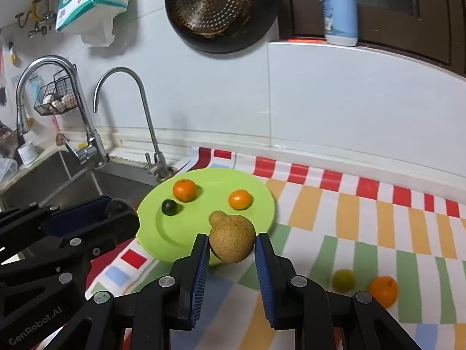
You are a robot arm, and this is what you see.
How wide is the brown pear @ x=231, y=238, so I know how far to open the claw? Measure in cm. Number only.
2.6
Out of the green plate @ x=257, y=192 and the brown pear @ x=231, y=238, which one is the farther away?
green plate
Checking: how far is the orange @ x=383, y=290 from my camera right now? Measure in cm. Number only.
17.7
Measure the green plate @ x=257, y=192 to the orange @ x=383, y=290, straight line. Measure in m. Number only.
0.244
